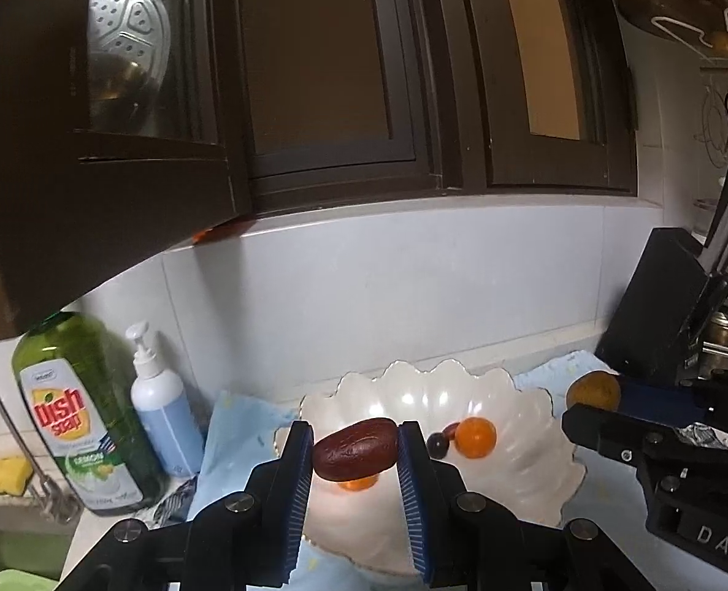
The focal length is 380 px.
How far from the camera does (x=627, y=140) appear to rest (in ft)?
1.735

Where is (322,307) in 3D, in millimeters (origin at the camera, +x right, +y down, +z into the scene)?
(-45, 13, 416)

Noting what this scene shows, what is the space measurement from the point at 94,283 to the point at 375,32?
1.758ft

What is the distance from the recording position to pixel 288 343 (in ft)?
1.372

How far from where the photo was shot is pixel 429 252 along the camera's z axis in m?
0.428

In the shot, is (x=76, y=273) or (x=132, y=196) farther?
(x=132, y=196)

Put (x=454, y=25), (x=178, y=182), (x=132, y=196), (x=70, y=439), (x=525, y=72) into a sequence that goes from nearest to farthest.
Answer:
1. (x=132, y=196)
2. (x=178, y=182)
3. (x=70, y=439)
4. (x=454, y=25)
5. (x=525, y=72)

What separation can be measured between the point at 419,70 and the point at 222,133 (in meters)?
0.334

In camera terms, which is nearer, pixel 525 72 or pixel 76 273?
pixel 76 273

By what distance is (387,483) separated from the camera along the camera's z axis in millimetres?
339

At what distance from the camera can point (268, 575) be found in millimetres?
56

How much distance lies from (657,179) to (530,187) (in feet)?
0.974

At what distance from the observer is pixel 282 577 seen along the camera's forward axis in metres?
0.057

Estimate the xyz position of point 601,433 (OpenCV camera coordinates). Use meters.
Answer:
(0.094, 0.051, 0.119)

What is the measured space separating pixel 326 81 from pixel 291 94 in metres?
0.054

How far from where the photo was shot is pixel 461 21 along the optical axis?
1.356 feet

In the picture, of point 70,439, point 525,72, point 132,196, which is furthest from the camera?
point 525,72

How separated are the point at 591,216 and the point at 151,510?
68.0cm

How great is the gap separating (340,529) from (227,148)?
14.37 inches

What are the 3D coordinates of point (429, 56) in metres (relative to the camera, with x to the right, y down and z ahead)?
(0.097, -0.357, 0.472)

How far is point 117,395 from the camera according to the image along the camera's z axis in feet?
0.979

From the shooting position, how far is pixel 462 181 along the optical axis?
485 mm

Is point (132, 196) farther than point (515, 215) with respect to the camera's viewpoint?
No
